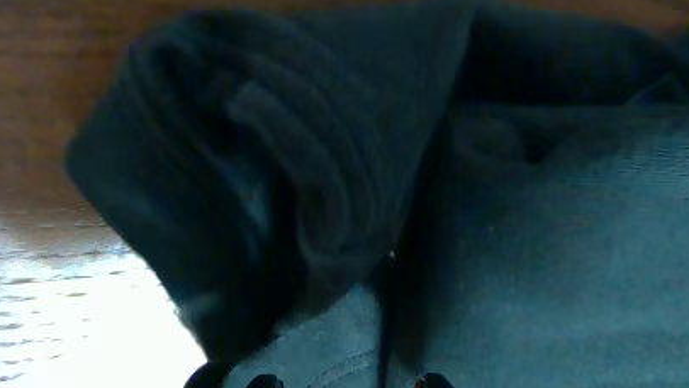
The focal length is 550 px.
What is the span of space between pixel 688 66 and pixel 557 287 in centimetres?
6.4

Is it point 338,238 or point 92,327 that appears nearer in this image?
point 338,238

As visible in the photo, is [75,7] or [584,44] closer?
[75,7]

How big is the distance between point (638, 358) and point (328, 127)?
0.099m

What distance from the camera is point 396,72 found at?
92 millimetres

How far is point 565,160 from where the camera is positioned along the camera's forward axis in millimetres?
100

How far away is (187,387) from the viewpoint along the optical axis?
4.13 inches

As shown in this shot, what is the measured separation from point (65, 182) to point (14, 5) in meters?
0.030

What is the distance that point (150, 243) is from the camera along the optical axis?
92 mm

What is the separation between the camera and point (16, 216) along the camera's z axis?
9.8 cm

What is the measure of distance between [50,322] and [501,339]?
9.0 centimetres

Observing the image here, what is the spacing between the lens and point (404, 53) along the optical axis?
0.306 feet

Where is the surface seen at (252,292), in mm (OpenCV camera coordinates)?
(-16, 17, 96)

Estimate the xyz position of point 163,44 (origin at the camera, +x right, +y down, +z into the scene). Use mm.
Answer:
(-28, -23, 86)

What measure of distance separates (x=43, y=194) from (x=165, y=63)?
3.6cm

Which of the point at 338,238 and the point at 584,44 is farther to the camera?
the point at 584,44

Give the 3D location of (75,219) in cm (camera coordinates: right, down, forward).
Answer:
(-5.0, 0.5, 10.2)

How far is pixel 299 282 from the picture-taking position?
9.4 centimetres

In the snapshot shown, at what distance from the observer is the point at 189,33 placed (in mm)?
87

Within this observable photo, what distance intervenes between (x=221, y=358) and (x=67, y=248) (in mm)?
36

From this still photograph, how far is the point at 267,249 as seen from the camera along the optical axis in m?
0.093
